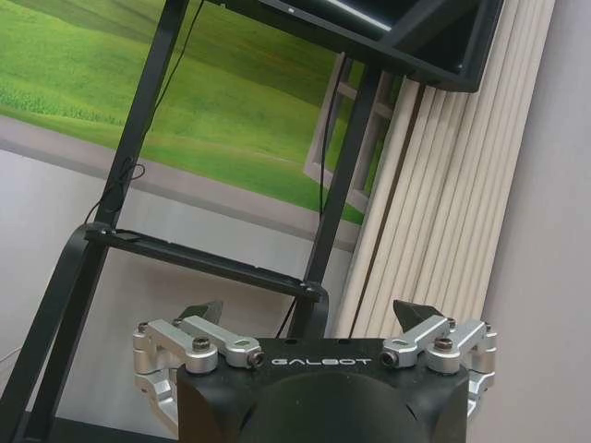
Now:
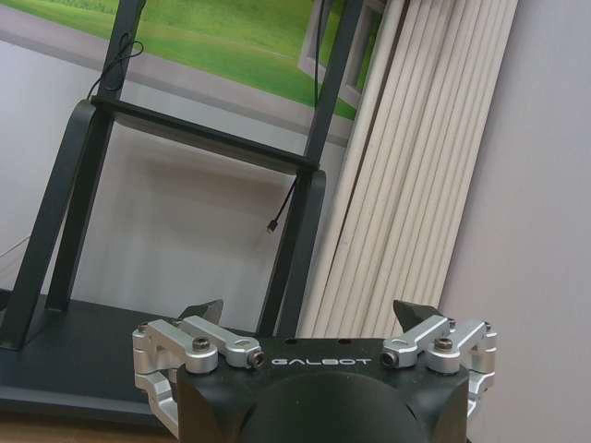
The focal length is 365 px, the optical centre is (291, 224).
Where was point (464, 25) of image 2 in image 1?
[474, 136]
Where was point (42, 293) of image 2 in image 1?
[27, 410]
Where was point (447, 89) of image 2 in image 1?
[458, 200]
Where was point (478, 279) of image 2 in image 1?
[498, 411]
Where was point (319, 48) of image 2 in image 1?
[325, 152]
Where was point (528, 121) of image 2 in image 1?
[546, 241]
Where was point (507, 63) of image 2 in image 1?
[520, 171]
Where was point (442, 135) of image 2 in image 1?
[454, 247]
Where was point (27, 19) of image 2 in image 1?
[39, 133]
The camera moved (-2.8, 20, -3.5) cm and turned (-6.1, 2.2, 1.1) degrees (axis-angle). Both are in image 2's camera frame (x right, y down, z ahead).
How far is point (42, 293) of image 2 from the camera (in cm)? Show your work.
In image 1: (27, 410)
Lens distortion: small
With the camera's turn undone = (27, 410) rotated by (6.1, -2.2, -1.1) degrees = (22, 373)
Disparity in y = 373 − 293 = 80 px
Pixels from centre = 373 − 224 = 149 px
Depth = (focal length × move down − pixels from centre × move ahead) ÷ disparity = (365 × 20 − 149 × (-3.5)) ÷ 80 = (7300 − (-521.5)) ÷ 80 = 7821.5 ÷ 80 = 97.8 cm
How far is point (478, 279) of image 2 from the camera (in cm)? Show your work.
In image 1: (498, 411)
Lens distortion: small
With the camera's turn undone = (498, 411) rotated by (6.1, -2.2, -1.1) degrees = (474, 358)
Disparity in y = 358 − 279 = 79 px
Pixels from centre = 358 − 224 = 134 px
Depth = (focal length × move down − pixels from centre × move ahead) ÷ disparity = (365 × 20 − 134 × (-3.5)) ÷ 79 = (7300 − (-469)) ÷ 79 = 7769 ÷ 79 = 98.3 cm
